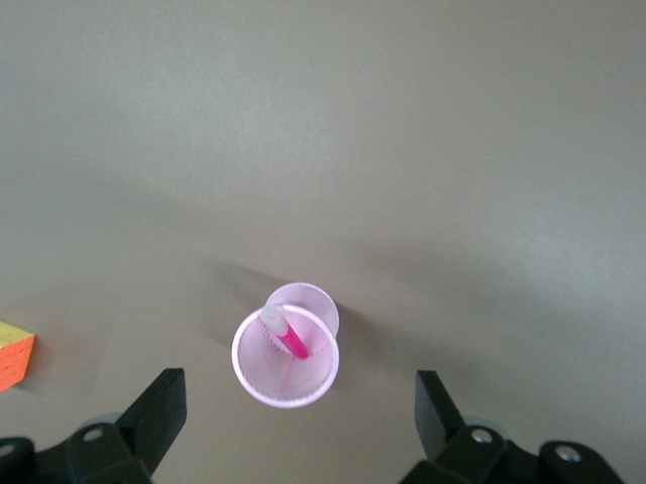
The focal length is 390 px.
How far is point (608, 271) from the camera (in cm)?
38.6
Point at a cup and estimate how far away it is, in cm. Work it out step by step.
Location: (303, 382)
Edges: (248, 392), (335, 305)
Apparent size = √((335 − 248)² + (392 − 305)²) = 123 px
Physical size ≈ 11.8 cm
Distance = focal length × physical size / apparent size = 390 × 11.8 / 123 = 37.4 cm
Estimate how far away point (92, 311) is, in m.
0.434
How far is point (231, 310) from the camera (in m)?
0.421
